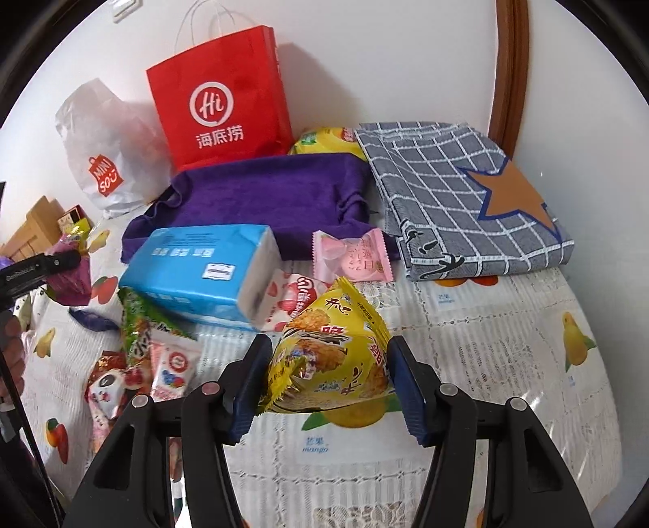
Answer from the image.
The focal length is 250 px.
Input: Judging from the image, how far is the green pack near <142, 337> from the pink candy pack near <351, 256>? In cm, please.
Output: 20.2
Input: What's the straight distance from the purple towel near <264, 195> over to the strawberry pack near <292, 301>? In cm, please.
Output: 21.8
Input: Does the camera see the yellow triangular snack pack near <329, 349> at a greater distance than the folded grey checked cloth near <458, 195>?
Output: Nope.
Input: Would you say pixel <389, 383> is behind the blue tissue pack near <195, 268>, depth-wise, from the camera's view?
Output: Nope.
Input: What's the z-distance of the purple towel near <264, 195> from the camera? In cm, please.
Output: 35.1
Input: Please compute the straight-line distance between pixel <143, 275> and the yellow triangular snack pack near <329, 349>. In cm, please.
Output: 20.0
Input: Depth of the pink candy pack near <351, 256> from the viewer? In cm, please.
Output: 22.5
